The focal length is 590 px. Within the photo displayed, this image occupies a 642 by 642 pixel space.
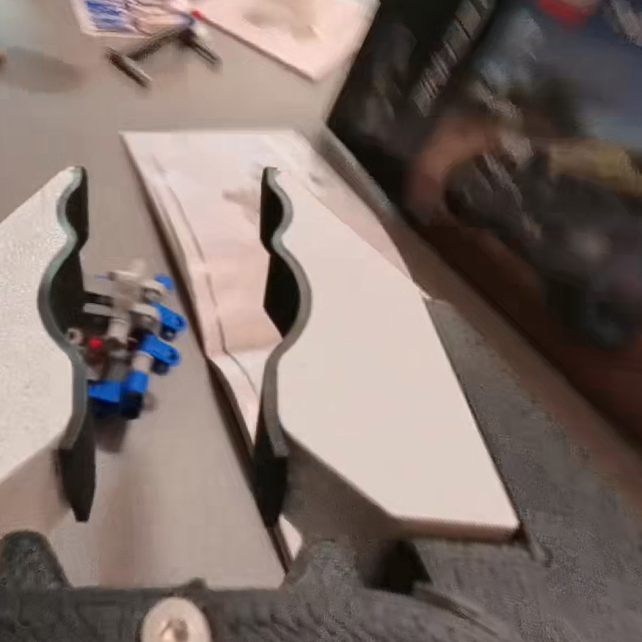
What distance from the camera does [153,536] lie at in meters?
0.188

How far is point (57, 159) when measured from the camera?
25.7 centimetres

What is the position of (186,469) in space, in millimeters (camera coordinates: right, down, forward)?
(-48, 49, 205)

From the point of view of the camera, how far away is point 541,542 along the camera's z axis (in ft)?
0.238

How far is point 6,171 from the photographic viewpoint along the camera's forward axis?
0.240 meters

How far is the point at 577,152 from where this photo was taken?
0.257 metres

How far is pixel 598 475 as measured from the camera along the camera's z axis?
0.263 ft

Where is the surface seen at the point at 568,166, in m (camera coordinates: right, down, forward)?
(0.093, -0.064, 0.262)

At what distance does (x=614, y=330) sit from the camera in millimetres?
278

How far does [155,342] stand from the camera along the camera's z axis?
7.75 inches

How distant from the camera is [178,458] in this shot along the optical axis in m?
0.205
